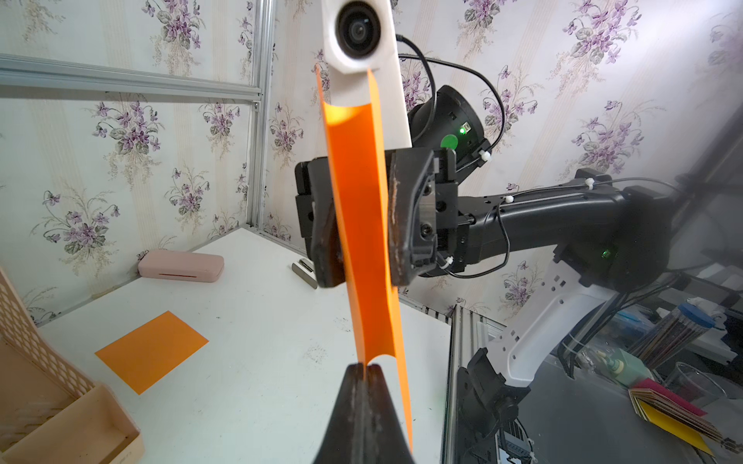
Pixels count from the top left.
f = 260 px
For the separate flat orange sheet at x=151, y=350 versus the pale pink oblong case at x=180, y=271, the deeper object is the pale pink oblong case.
